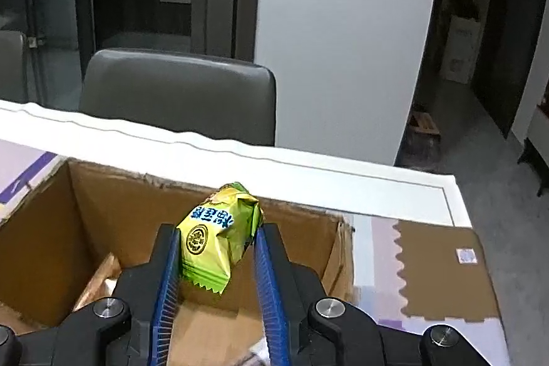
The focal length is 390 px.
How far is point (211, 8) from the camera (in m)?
1.49
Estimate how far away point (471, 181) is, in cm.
170.4
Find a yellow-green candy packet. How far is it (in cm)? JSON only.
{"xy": [216, 232], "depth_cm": 10.5}
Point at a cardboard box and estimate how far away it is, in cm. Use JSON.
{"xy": [25, 280], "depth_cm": 25.8}
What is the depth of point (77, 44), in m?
1.65
